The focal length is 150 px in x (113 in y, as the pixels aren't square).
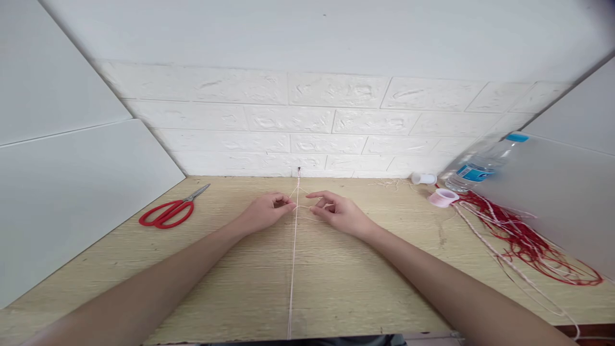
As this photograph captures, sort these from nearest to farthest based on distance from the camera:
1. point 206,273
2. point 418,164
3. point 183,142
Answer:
1. point 206,273
2. point 183,142
3. point 418,164

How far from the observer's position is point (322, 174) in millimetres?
495

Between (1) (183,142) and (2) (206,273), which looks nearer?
(2) (206,273)

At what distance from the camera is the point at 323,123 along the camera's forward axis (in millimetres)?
356

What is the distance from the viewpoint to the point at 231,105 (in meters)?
0.316

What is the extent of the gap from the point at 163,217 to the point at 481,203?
2.677ft

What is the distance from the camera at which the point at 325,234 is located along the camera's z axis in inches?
12.49

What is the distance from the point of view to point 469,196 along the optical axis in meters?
0.450

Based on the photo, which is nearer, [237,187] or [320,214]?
[320,214]

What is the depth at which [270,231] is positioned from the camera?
319mm

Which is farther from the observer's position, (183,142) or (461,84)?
(183,142)

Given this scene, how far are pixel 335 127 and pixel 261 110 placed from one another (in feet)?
0.567

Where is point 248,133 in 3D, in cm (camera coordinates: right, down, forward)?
(-15.4, -12.9, 37.0)

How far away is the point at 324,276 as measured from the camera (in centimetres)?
25.0

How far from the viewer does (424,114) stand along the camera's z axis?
351 millimetres

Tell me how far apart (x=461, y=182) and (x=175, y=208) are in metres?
0.803

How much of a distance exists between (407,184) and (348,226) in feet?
1.118

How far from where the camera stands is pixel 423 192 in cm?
45.8

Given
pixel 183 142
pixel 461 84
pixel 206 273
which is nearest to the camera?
pixel 206 273

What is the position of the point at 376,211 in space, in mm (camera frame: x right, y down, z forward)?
(164, 128, 381)

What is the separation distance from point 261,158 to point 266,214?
0.736ft

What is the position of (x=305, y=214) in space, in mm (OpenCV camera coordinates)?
(-14, 130, 362)

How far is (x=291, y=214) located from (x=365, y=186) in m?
0.251
